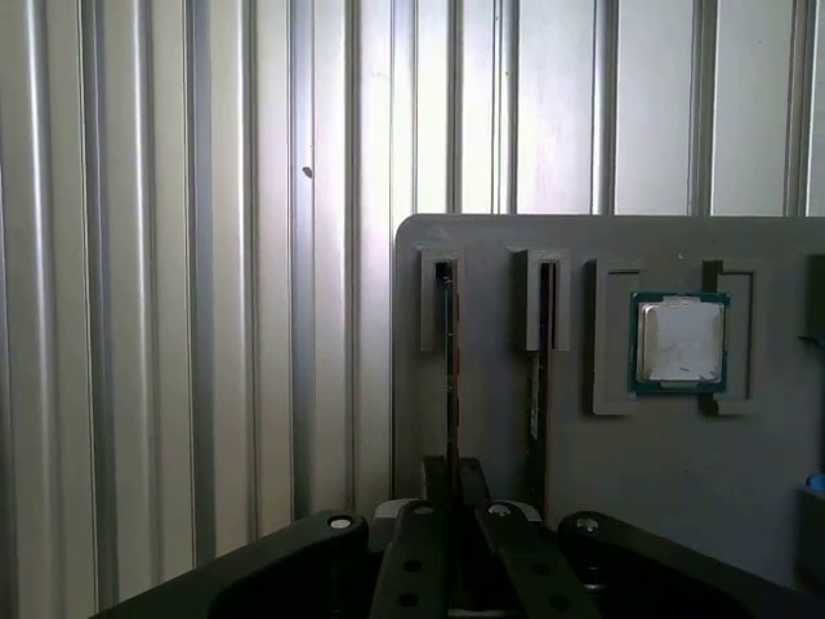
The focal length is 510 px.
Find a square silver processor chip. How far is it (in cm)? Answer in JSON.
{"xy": [679, 351], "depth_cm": 18.2}
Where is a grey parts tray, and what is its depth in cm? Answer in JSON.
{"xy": [705, 470], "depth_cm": 19.7}
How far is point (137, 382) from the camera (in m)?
0.20
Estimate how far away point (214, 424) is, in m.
0.20
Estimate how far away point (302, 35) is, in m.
0.19
